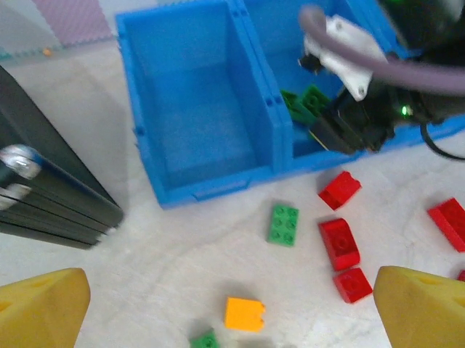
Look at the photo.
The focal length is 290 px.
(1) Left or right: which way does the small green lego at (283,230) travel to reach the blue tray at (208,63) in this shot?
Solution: left
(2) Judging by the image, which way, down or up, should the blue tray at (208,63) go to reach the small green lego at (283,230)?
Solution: down
